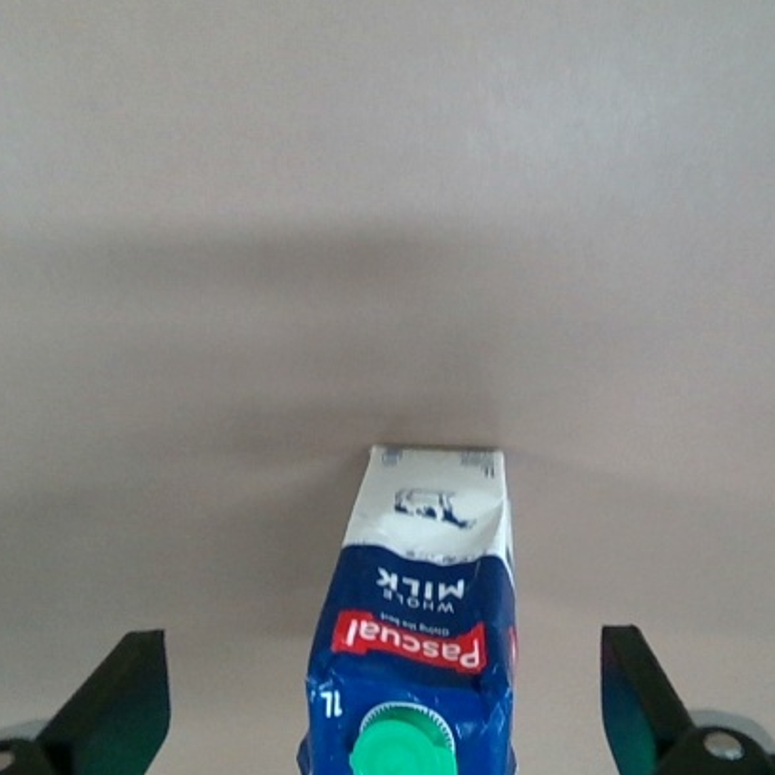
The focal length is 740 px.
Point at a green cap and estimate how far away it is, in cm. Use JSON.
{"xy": [405, 772], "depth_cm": 23.0}
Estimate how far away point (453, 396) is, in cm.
40.8
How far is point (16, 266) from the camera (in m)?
0.395
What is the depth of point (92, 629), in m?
0.449
